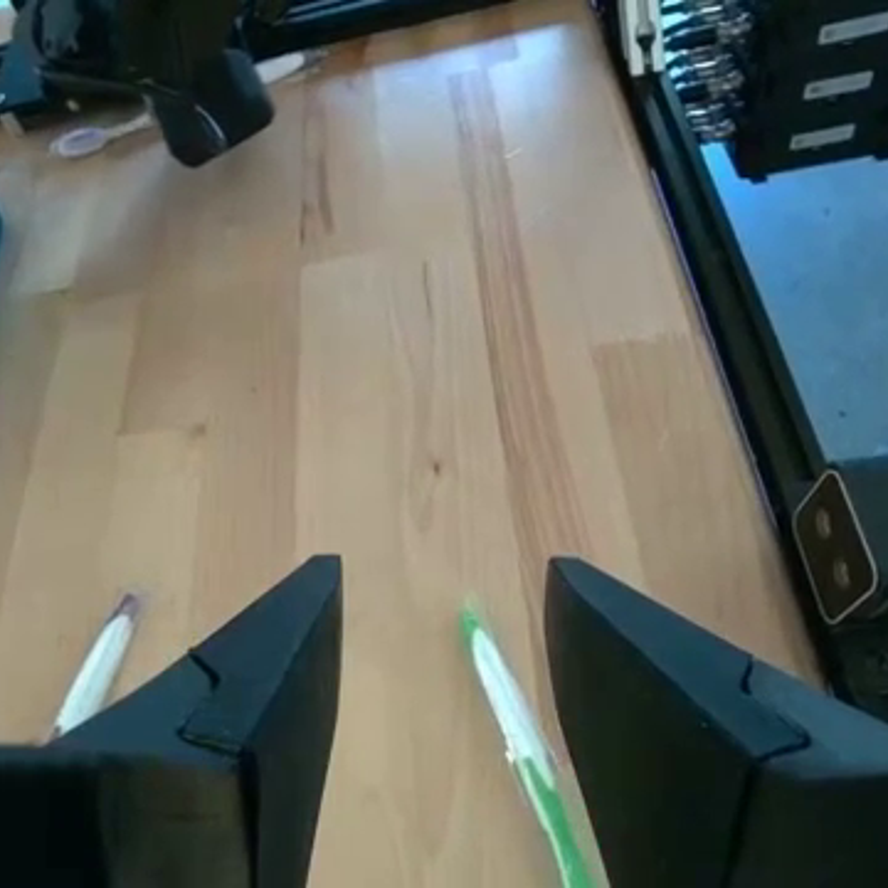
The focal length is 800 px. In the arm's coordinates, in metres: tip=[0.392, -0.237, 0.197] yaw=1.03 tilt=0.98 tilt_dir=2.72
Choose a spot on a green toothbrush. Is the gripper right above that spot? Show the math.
Green toothbrush: at (521, 738)
Going straight down, the gripper lands at: (505, 844)
Error right in the image ≈ 0.010 m
Error up in the image ≈ 0.033 m
Image right, in the arm's axes = (cos(yaw), sin(yaw)) = (cos(1.03), sin(1.03)) = (0.515, 0.857)
Image up, in the arm's axes = (-sin(yaw), cos(yaw)) = (-0.857, 0.515)
Move = error right · image right + error up · image up = 0.010 · (0.515, 0.857) + 0.033 · (-0.857, 0.515) = (-0.023, 0.026) m
Goal = tip + move = (0.392, -0.237) + (-0.023, 0.026) = (0.369, -0.211) m
Length of the move = √((-0.023)² + 0.026²) = 0.035 m
Lined up (within 0.02 m)? 0.035 ≥ 0.02, so no
